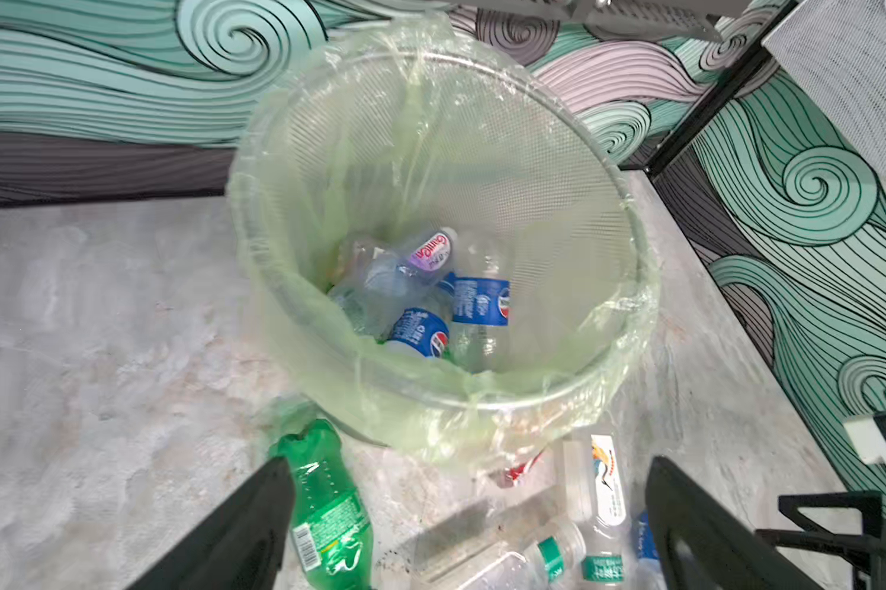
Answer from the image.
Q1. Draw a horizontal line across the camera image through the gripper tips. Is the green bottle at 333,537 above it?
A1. No.

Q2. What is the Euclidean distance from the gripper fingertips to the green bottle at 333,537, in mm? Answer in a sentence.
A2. Right now, the green bottle at 333,537 is 305 millimetres from the gripper tips.

